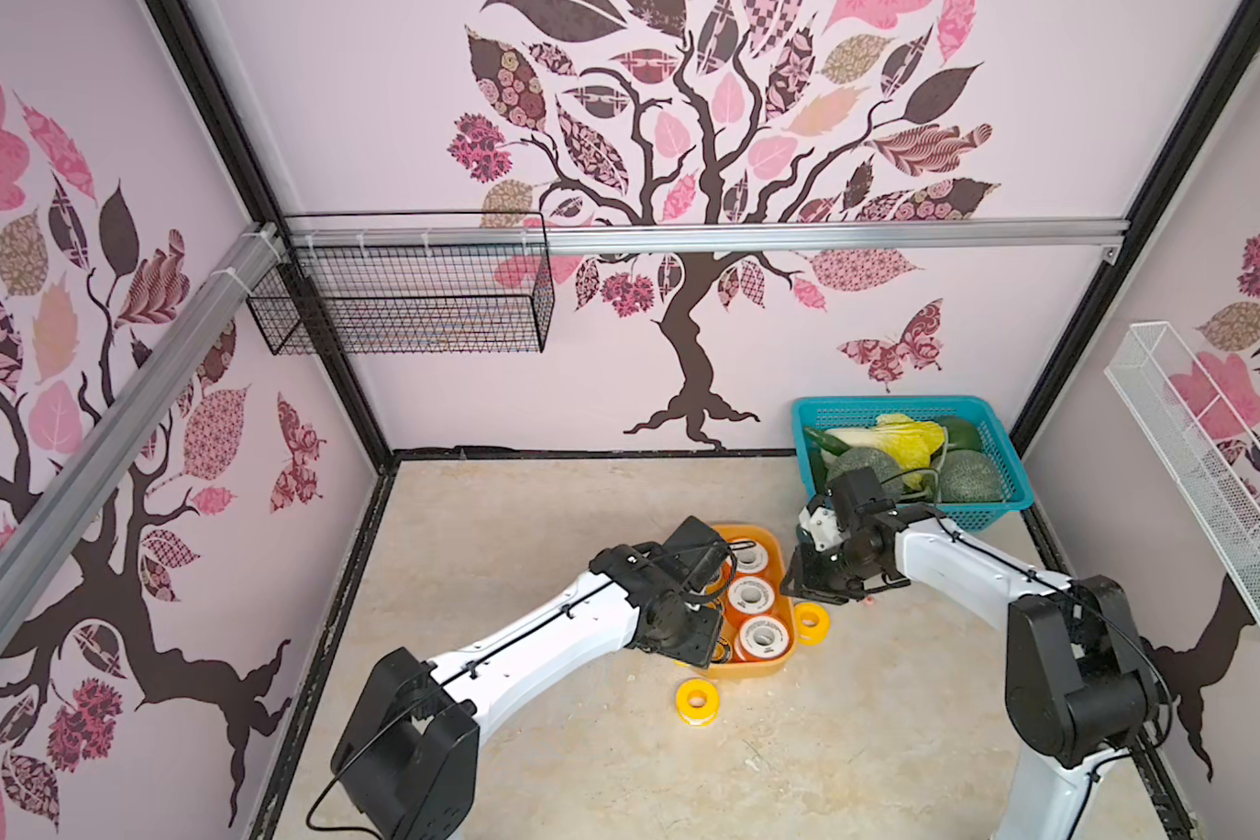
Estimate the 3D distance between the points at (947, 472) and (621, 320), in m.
0.58
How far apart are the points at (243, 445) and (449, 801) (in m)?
0.64
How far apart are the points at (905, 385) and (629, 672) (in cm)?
69.4
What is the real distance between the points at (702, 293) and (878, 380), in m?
0.35
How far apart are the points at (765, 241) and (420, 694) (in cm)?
77.4
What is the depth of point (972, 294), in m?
1.05
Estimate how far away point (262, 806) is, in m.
0.89
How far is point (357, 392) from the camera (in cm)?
113.5
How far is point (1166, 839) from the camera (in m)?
0.81
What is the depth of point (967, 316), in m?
1.07
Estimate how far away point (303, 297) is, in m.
0.98
